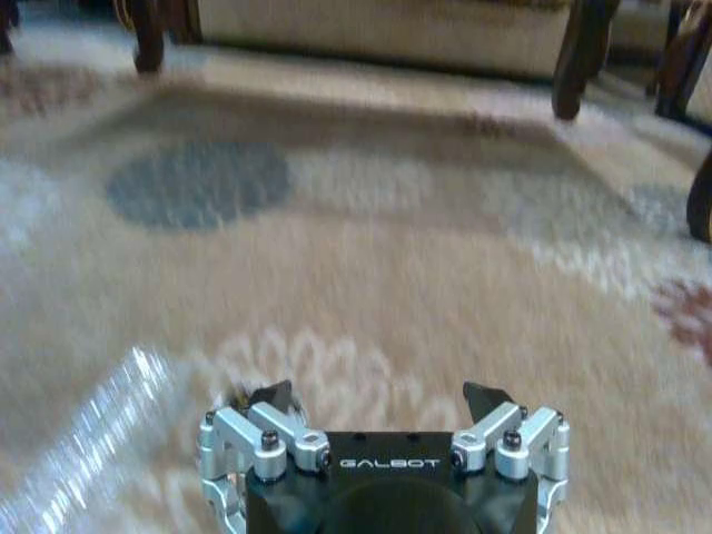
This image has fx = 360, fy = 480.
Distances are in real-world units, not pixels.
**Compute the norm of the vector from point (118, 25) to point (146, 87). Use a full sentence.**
Point (118, 25) and point (146, 87) sit about 37.8 inches from each other.

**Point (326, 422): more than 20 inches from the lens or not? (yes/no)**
No.

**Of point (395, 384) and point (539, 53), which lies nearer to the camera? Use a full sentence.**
Of point (395, 384) and point (539, 53), the shallower in depth is point (395, 384).

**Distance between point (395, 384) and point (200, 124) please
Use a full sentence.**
Point (395, 384) and point (200, 124) sit about 32.1 inches from each other.

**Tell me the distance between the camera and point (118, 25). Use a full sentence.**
The photo places point (118, 25) at a depth of 70.7 inches.

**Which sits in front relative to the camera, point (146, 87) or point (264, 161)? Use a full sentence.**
The nearer to the camera, of point (146, 87) and point (264, 161), is point (264, 161).

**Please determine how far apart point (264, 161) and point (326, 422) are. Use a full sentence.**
The straight-line distance between point (264, 161) and point (326, 422) is 22.5 inches.

